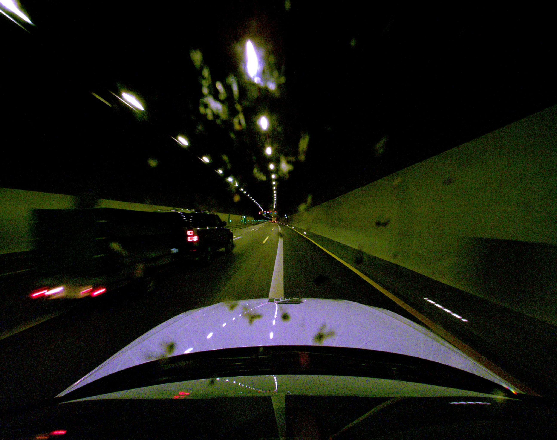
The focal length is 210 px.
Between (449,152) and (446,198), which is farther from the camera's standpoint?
(446,198)

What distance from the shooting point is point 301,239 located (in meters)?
15.5

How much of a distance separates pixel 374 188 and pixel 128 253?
8306mm

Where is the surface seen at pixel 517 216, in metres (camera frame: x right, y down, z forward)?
(3.94, -0.04, 3.48)

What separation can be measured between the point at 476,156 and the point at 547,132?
1.10 metres

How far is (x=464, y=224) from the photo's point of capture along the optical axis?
4512mm

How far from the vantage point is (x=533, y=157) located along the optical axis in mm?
3163

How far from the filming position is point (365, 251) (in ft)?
30.0

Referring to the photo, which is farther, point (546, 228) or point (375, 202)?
point (375, 202)

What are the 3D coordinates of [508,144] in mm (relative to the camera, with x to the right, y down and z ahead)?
(3739, -1209, 3441)

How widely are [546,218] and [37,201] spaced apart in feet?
60.6

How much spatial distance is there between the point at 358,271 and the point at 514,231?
326cm

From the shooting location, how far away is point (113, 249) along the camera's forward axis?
12.1 feet

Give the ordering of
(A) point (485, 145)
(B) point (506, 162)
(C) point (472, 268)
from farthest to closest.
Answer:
(C) point (472, 268) → (A) point (485, 145) → (B) point (506, 162)

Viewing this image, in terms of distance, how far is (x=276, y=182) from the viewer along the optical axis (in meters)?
31.5

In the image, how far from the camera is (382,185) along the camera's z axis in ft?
25.7

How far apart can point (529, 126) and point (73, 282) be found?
698cm

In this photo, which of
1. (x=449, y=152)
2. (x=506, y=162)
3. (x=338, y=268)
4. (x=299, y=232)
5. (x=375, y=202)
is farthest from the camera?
(x=299, y=232)

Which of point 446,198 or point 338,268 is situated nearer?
point 446,198

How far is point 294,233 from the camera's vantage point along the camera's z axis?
21893 millimetres

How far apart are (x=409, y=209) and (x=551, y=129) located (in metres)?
3.70

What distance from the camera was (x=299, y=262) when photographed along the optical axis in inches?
293

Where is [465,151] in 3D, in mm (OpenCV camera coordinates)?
(3700, -1341, 4201)
